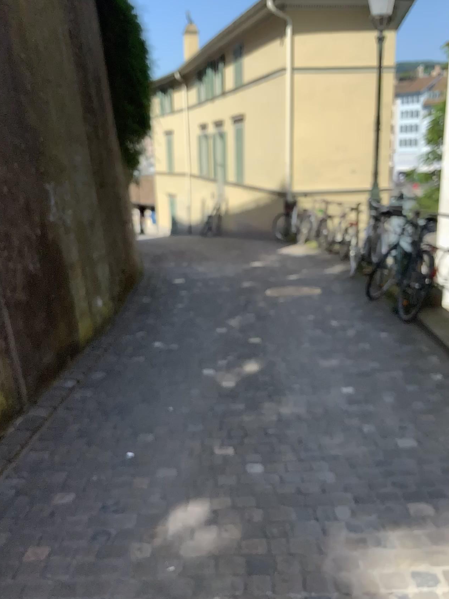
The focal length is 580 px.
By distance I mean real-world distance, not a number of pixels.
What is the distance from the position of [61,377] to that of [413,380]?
97.1 inches

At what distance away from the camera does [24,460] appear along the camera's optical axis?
2976mm

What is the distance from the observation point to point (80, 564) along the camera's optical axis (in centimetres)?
215

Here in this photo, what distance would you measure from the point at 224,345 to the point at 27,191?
2.03 m

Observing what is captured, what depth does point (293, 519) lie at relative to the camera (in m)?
2.35

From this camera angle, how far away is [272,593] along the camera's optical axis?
1938 millimetres

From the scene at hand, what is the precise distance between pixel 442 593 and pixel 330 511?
0.57 meters

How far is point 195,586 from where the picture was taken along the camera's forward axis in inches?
78.5

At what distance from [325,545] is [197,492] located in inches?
25.9

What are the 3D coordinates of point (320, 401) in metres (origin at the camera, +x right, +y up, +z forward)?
(0.59, -0.63, 3.56)

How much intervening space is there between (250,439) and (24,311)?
1.66 meters

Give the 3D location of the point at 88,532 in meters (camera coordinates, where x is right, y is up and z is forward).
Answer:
(-0.55, -0.94, 2.34)

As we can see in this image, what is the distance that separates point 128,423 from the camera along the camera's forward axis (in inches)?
134

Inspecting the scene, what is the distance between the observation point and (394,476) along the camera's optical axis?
2619 mm

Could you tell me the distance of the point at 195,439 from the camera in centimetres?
314

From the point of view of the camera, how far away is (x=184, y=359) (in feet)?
15.2

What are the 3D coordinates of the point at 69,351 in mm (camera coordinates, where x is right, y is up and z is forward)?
(-1235, -413, 4605)
